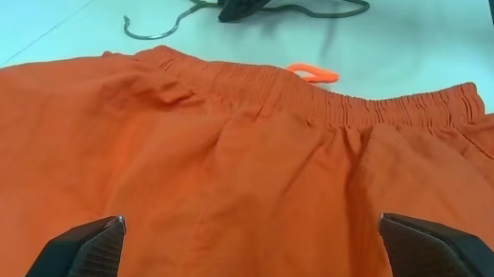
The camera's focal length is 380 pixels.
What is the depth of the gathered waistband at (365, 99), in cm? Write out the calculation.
Physical span ≈ 17.8 cm
Endpoints: (177, 77), (484, 114)
Span in pixels = √((484 - 177)² + (114 - 77)²) = 309 px
Depth = focal length · physical span / span in pixels = 380 · 17.8 / 309 = 21.9 cm
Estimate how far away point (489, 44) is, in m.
0.315
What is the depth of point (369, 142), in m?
0.194
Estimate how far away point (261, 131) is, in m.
0.212
